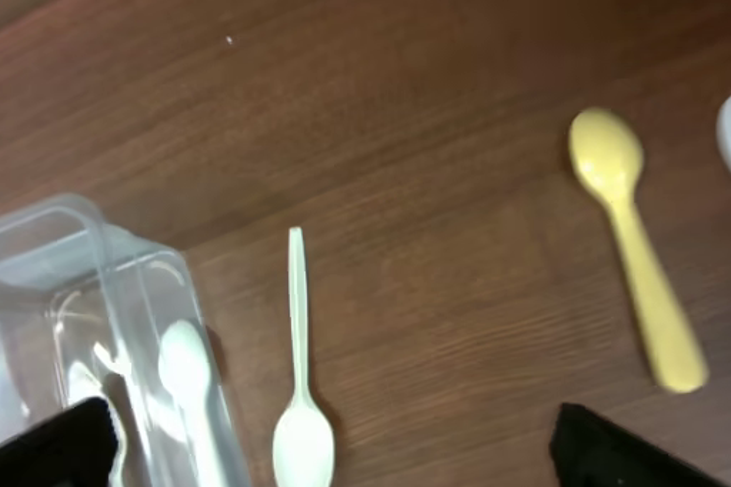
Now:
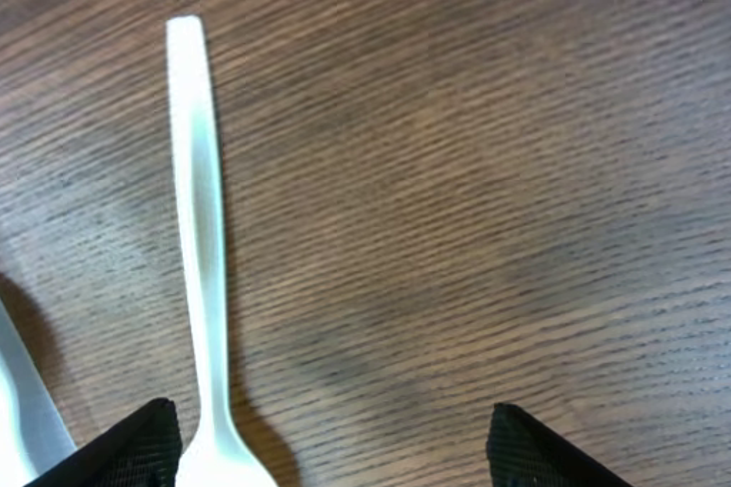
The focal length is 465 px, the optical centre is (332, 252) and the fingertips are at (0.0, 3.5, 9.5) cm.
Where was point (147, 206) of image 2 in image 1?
[274, 298]
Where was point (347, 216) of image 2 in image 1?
[357, 302]
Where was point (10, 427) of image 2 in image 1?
[204, 396]
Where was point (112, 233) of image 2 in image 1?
[258, 310]
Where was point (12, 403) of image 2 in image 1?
[207, 385]
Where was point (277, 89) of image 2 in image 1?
[329, 253]
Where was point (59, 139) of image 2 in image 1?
[241, 271]
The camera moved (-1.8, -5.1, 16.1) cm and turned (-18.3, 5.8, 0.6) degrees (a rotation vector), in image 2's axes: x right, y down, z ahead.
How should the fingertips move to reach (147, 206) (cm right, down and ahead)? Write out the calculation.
Same point in image 1: (274, 298)
Lens distortion: small
Corrected for the turn = (274, 298) rotated by (18.3, -5.8, -0.6) degrees = (223, 148)
Shift in x = 223 - 147 = 76 px
Pixels from centre = 223 - 332 = -109 px
Depth = (focal length * move right - pixels from centre * move ahead) / shift = (465 * (-1.8) - (-109) * 16.1) / 76 = (-837 - (-1754.9)) / 76 = 917.9 / 76 = 12.1 cm
Right of the camera = (x - centre x) * depth / focal length = (147 - 332) * 12.1 / 465 = -4.8 cm
Down from the camera = (y - centre y) * depth / focal length = (206 - 252) * 12.1 / 465 = -1.2 cm
From the fingertips = (right, down, depth) - fingertips = (-4.8, -1.2, 12.1) - (0.0, 3.5, 9.5) = (-4.8, -4.7, 2.6) cm
Would the fingertips close on that exact spot? no
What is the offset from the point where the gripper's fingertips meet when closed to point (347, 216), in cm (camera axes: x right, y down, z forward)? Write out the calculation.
Same point in image 1: (357, 302)
Lens distortion: small
Corrected for the turn = (357, 302) rotated by (18.3, -5.8, -0.6) degrees = (309, 152)
Shift in y = 152 - 216 = -64 px
Pixels from centre = 152 - 252 = -100 px
Depth = (focal length * move down - pixels from centre * move ahead) / shift = (465 * (-5.1) - (-100) * 16.1) / (-64) = (-2371.5 - (-1610)) / (-64) = -761.5 / (-64) = 11.9 cm
Right of the camera = (x - centre x) * depth / focal length = (347 - 332) * 11.9 / 465 = 0.4 cm
Down from the camera = (y - centre y) * depth / focal length = (216 - 252) * 11.9 / 465 = -0.9 cm
From the fingertips = (right, down, depth) - fingertips = (0.4, -0.9, 11.9) - (0.0, 3.5, 9.5) = (0.4, -4.4, 2.4) cm
Would the fingertips close on that exact spot? no
